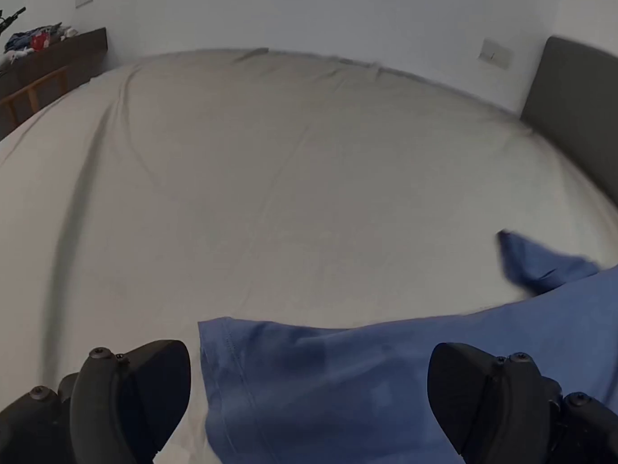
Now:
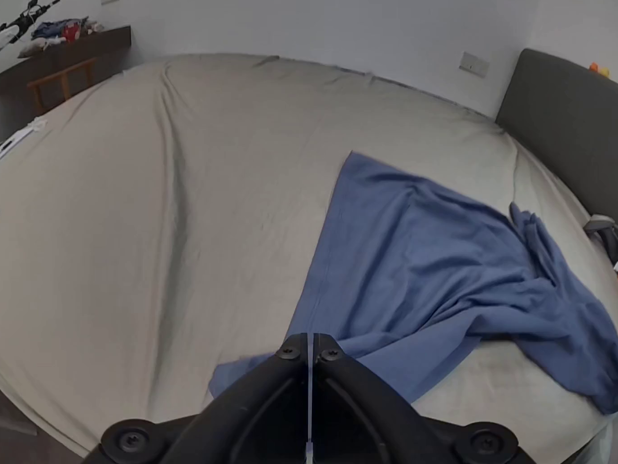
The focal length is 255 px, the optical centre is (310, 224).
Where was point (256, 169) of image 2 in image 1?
[173, 251]
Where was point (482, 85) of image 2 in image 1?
[505, 76]
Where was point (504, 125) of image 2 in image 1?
[532, 122]
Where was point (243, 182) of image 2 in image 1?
[143, 286]
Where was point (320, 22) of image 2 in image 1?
[313, 7]
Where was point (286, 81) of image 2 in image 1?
[268, 77]
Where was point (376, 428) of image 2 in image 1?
on the gripper
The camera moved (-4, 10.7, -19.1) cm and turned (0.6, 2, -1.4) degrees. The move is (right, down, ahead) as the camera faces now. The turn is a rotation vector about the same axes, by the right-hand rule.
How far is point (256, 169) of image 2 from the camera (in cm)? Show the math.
Same point in image 1: (173, 251)
Lens distortion: too large to triangulate
Estimated depth ≈ 38.2 cm
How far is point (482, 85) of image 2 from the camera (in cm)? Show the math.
Same point in image 1: (505, 76)
Lens distortion: too large to triangulate
Estimated depth ≈ 108.1 cm
